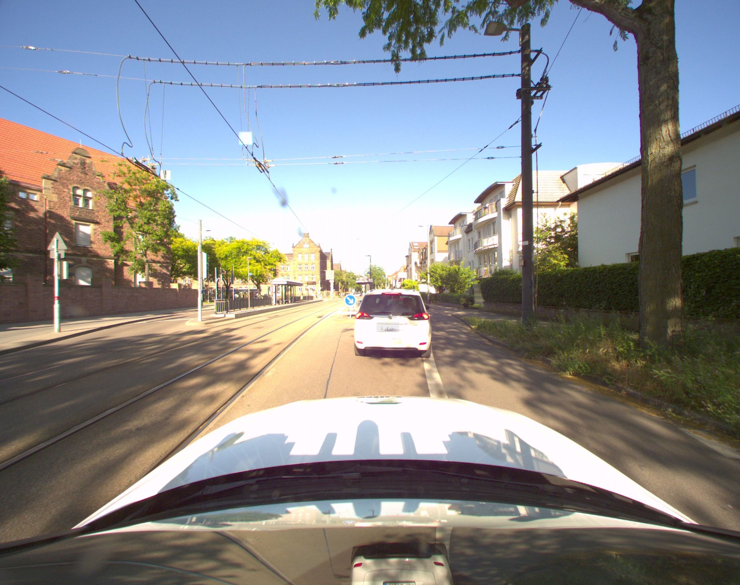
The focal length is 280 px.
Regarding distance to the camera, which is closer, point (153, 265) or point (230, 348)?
point (230, 348)

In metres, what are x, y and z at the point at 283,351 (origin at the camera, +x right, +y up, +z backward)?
(-2.41, -1.59, -7.33)

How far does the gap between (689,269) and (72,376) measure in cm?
1408

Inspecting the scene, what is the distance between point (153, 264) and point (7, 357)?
3576 cm

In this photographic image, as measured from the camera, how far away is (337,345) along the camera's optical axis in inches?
317

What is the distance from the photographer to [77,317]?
59.1ft

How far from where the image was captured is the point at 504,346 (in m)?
7.56

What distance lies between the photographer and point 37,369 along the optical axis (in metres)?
6.13

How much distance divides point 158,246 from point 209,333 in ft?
102

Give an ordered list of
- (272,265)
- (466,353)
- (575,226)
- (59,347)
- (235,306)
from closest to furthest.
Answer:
(466,353)
(59,347)
(575,226)
(235,306)
(272,265)

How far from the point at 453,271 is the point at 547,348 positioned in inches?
894

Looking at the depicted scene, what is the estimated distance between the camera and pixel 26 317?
15.0 meters

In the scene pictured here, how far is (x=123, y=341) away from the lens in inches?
374

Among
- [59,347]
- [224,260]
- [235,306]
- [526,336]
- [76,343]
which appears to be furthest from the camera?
[224,260]

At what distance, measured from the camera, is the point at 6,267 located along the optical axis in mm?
16080

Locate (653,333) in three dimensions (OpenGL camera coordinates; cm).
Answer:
(462, -70, -459)

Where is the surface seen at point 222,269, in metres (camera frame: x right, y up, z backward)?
(-28.64, 3.93, -51.90)

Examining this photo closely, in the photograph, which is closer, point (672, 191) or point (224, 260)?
point (672, 191)

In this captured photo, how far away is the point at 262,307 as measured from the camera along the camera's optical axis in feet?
87.0

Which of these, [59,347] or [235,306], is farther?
[235,306]

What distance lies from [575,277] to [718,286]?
4335 millimetres

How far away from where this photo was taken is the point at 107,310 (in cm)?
2038

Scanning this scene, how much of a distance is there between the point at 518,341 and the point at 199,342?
32.2ft
